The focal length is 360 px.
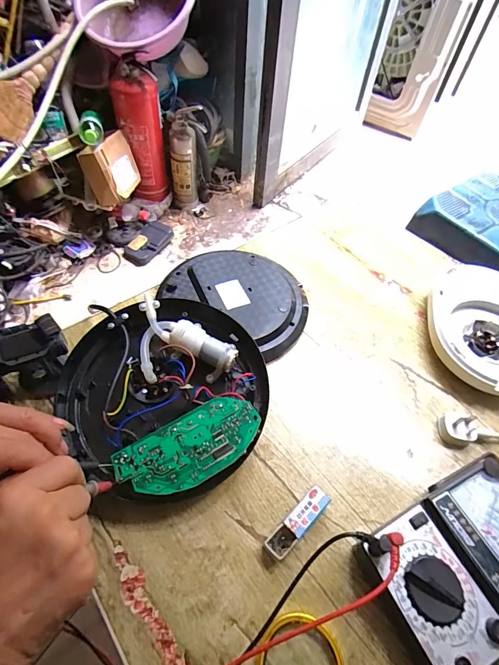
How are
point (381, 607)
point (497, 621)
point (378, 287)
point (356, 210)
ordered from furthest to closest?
point (356, 210) > point (378, 287) > point (381, 607) > point (497, 621)

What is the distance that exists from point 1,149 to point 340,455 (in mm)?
1145

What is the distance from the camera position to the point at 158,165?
4.140 ft

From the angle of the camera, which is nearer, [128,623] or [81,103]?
[128,623]

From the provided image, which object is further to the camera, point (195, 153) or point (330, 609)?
point (195, 153)

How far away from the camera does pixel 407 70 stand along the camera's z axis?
178.8 cm

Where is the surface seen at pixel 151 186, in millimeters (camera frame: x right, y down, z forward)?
(-354, -527, 1290)

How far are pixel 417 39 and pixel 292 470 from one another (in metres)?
2.182

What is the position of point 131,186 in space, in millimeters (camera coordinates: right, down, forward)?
(-381, -471, 1148)

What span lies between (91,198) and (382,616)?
119.5 centimetres

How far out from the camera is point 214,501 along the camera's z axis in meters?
0.372

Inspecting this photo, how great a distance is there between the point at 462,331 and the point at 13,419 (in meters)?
0.532

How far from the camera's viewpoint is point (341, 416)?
442mm

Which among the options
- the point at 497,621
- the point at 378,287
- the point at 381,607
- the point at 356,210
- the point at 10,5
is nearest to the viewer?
the point at 497,621

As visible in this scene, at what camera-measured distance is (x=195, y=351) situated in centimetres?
40.8

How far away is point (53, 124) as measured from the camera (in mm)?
1057

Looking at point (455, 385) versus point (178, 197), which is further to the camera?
point (178, 197)

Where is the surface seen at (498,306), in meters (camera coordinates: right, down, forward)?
(0.351, -0.037, 0.518)

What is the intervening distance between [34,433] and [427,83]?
2.169m

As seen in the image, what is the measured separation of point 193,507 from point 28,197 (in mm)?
1065

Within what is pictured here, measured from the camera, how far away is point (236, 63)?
130.7 cm

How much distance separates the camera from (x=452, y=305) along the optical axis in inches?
20.34

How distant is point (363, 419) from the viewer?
1.452 feet
